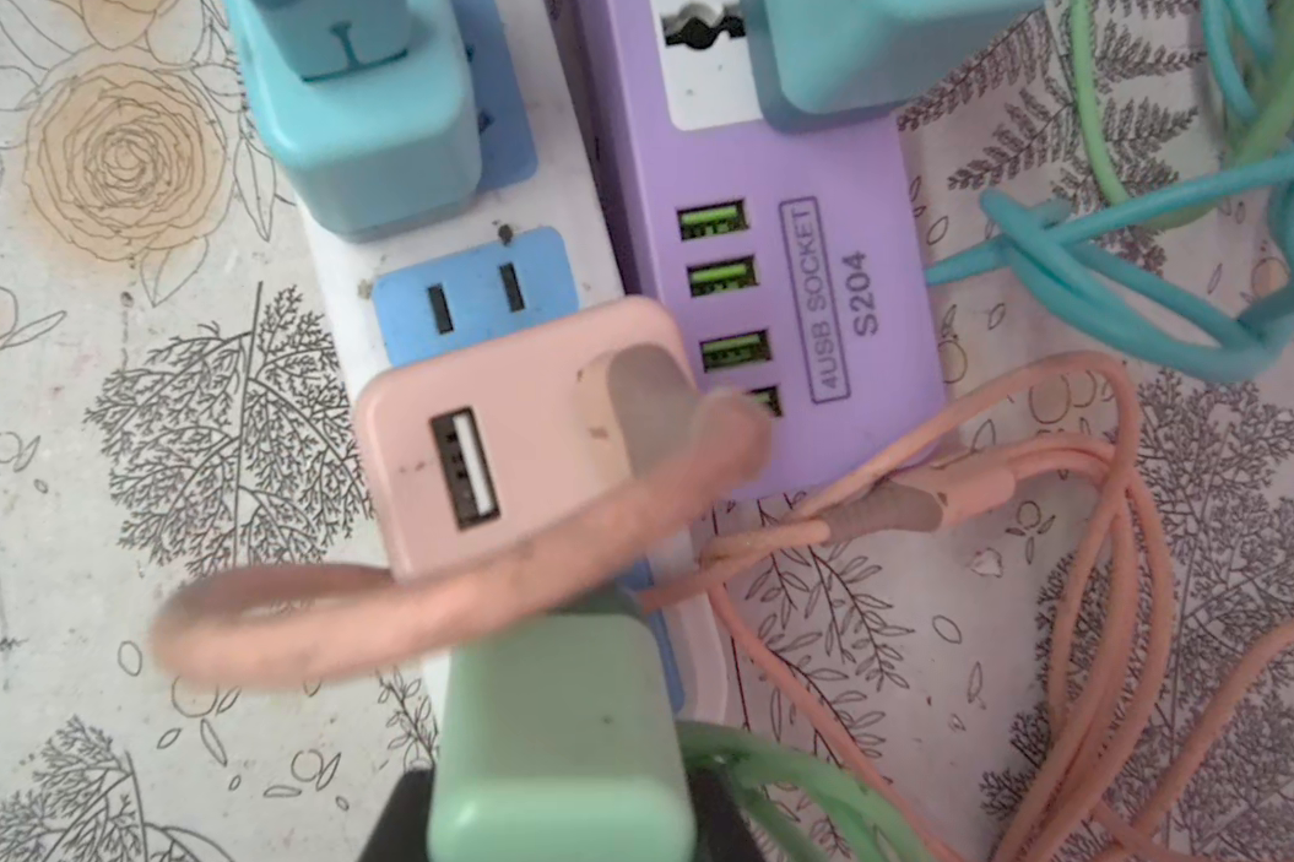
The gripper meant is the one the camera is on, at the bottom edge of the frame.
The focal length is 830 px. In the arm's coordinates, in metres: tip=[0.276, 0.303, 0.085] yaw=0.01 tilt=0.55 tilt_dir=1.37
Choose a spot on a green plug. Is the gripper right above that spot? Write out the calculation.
Green plug: at (552, 755)
Spot straight below the gripper: (552, 823)
Error right in the image ~ -0.002 m
Error up in the image ~ 0.013 m
Image right, in the arm's axes = (cos(yaw), sin(yaw)) = (cos(0.01), sin(0.01)) = (1.000, 0.010)
Image up, in the arm's axes = (-sin(yaw), cos(yaw)) = (-0.010, 1.000)
Move = error right * image right + error up * image up = -0.002 * (1.000, 0.010) + 0.013 * (-0.010, 1.000) = (-0.002, 0.013) m
Goal = tip + move = (0.276, 0.303) + (-0.002, 0.013) = (0.274, 0.316) m
Distance to move = sqrt((-0.002)**2 + 0.013**2) = 0.013 m
Lined up (within 0.02 m)? 0.013 < 0.02, so yes
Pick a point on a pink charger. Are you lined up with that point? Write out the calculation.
Pink charger: at (493, 440)
Spot straight below the gripper: (552, 823)
Error right in the image ~ -0.006 m
Error up in the image ~ 0.040 m
Image right, in the arm's axes = (cos(yaw), sin(yaw)) = (cos(0.01), sin(0.01)) = (1.000, 0.010)
Image up, in the arm's axes = (-sin(yaw), cos(yaw)) = (-0.010, 1.000)
Move = error right * image right + error up * image up = -0.006 * (1.000, 0.010) + 0.040 * (-0.010, 1.000) = (-0.006, 0.040) m
Goal = tip + move = (0.276, 0.303) + (-0.006, 0.040) = (0.270, 0.343) m
Distance to move = sqrt((-0.006)**2 + 0.040**2) = 0.040 m
Lined up (within 0.02 m)? 0.040 >= 0.02, so no
